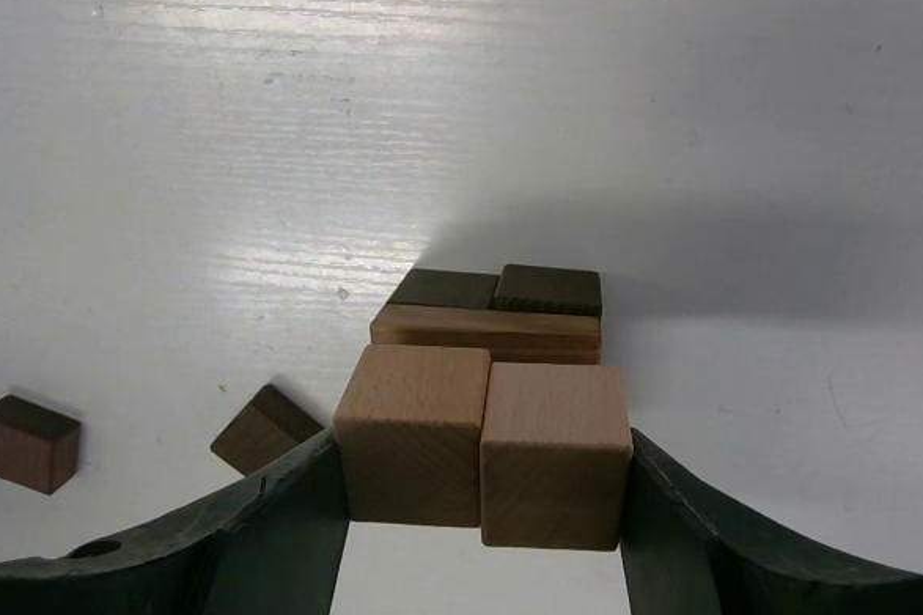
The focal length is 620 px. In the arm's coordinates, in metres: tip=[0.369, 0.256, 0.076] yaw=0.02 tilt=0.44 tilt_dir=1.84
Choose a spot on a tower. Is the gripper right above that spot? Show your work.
Tower: at (489, 312)
Where the gripper would land: (484, 440)
Gap right in the picture ≈ -0.003 m
Gap up in the picture ≈ 0.022 m
Picture right, in the arm's axes = (cos(yaw), sin(yaw)) = (cos(0.02), sin(0.02)) = (1.000, 0.020)
Picture up, in the arm's axes = (-sin(yaw), cos(yaw)) = (-0.020, 1.000)
Move = gap right * picture right + gap up * picture up = -0.003 * (1.000, 0.020) + 0.022 * (-0.020, 1.000) = (-0.003, 0.022) m
Target = tip + move = (0.369, 0.256) + (-0.003, 0.022) = (0.366, 0.278) m
Distance to move = sqrt((-0.003)^2 + 0.022^2) = 0.022 m
Lined up (within 0.02 m)? 0.022 >= 0.02, so no
